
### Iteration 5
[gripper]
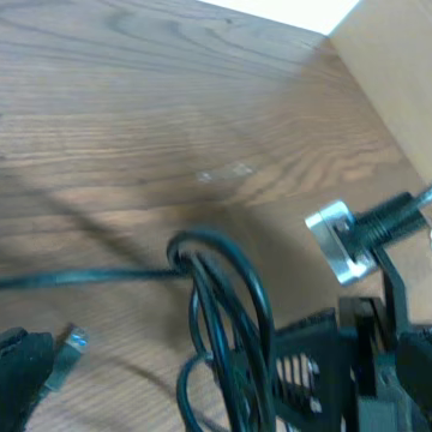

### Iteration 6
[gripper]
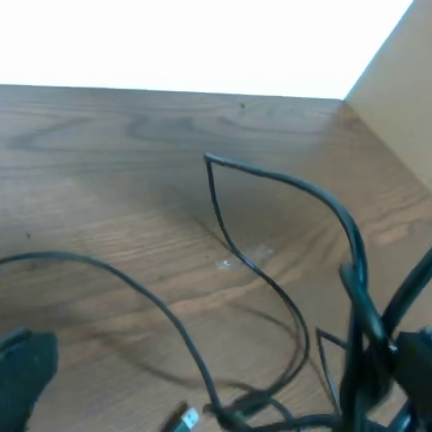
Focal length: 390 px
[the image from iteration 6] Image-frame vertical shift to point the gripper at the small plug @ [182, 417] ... down
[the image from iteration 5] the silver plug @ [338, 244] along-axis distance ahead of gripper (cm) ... 9.7
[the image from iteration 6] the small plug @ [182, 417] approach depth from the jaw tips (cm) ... 13.5
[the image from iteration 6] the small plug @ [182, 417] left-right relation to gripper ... left
